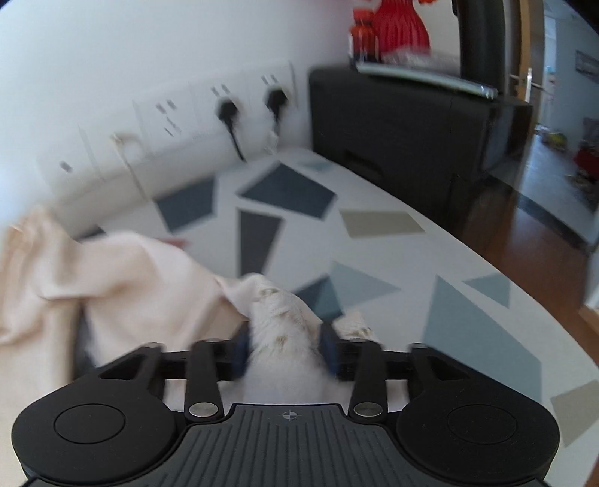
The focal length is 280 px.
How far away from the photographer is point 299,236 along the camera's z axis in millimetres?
294

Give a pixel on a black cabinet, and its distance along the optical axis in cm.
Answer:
(412, 123), 27.2 cm

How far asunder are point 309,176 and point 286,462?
14.88 inches

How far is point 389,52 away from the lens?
1.013 feet

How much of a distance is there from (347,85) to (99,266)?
0.373 meters

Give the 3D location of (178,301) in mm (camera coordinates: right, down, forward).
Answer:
(-87, 33, 216)

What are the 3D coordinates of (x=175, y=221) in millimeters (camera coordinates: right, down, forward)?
(-143, -50, 342)

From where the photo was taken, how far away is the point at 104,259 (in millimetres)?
236

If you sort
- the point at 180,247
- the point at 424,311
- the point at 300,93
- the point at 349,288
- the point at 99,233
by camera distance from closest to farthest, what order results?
1. the point at 424,311
2. the point at 349,288
3. the point at 180,247
4. the point at 99,233
5. the point at 300,93

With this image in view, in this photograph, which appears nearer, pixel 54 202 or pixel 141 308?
pixel 141 308

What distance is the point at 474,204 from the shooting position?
0.281m

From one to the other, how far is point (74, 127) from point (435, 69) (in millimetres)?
528

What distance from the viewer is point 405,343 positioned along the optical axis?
0.633 feet

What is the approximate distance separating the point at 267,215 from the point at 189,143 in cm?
18.9

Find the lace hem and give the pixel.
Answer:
(285, 315)

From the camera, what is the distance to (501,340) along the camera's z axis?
17.6cm

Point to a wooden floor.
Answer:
[543,254]

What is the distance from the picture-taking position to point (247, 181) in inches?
15.49

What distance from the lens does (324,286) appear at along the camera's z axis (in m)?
0.243

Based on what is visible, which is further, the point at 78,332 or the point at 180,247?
the point at 180,247
